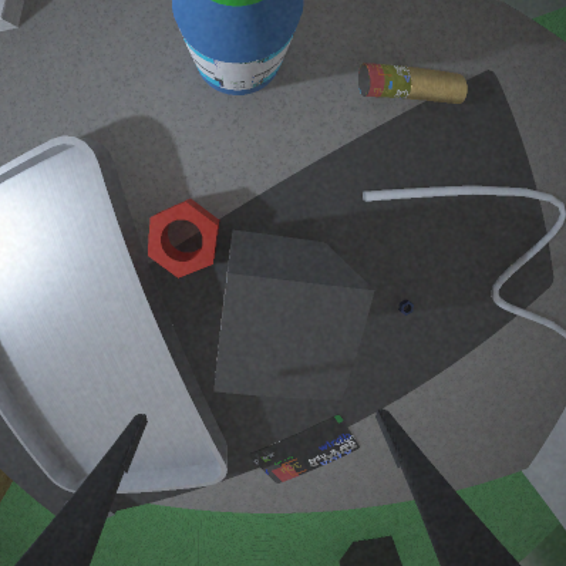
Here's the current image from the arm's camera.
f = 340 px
How far is the bottle at (238, 4) from the end effector fingertips? Give it in centimeters.

14.2 centimeters

Tell me the gap between the fingertips and the battery at (411, 83). Give it in centimeters.

19.3 centimeters

Question for the scene: gripper goes 8 centimeters ahead in its facing direction — is the card at (306, 450) still beyond it? Write 1 for yes and 0 for no.

1

Camera view: the card at (306, 450) left or right of the gripper?

right

